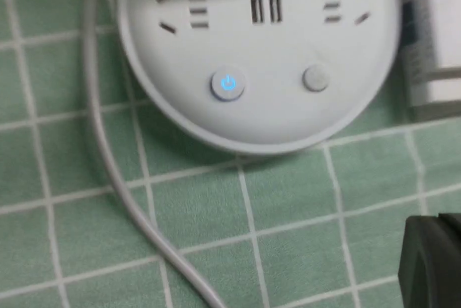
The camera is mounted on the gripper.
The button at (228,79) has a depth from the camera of 20.6 centimetres.
